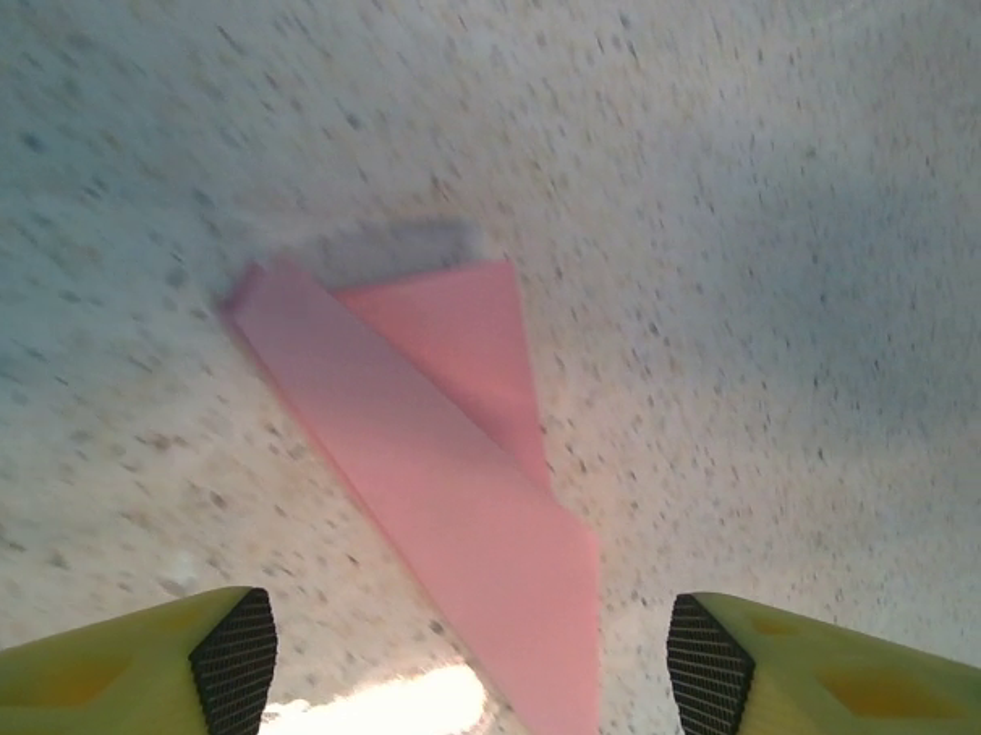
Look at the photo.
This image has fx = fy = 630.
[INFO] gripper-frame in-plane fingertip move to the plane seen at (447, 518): left: 0.7 cm / down: 4.5 cm
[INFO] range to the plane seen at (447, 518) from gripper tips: 9.1 cm
